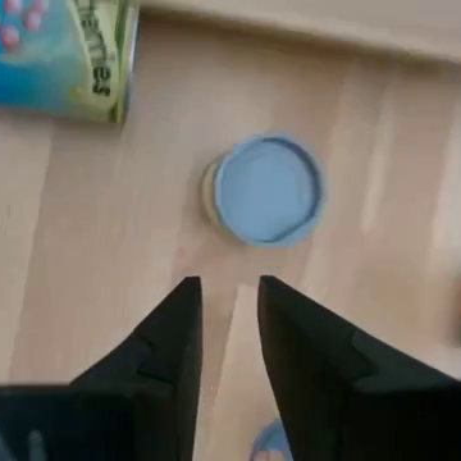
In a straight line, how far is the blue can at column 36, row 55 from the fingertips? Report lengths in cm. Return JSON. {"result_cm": 16.9}
